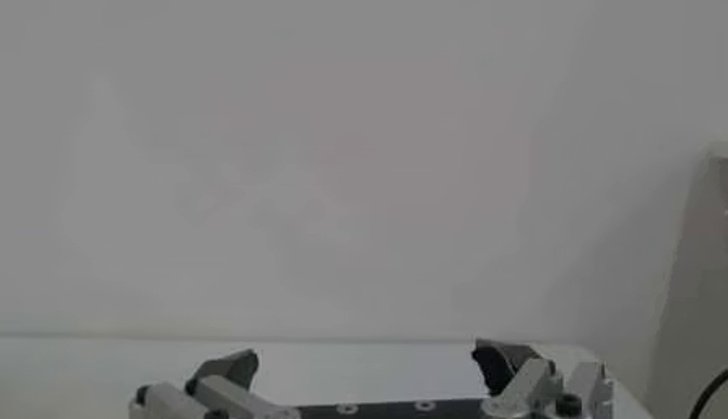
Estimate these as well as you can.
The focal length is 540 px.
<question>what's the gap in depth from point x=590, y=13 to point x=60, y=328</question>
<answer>0.081 metres</answer>
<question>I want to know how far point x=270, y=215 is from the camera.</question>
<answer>0.567 metres</answer>
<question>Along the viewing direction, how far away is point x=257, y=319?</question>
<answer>0.591 metres</answer>
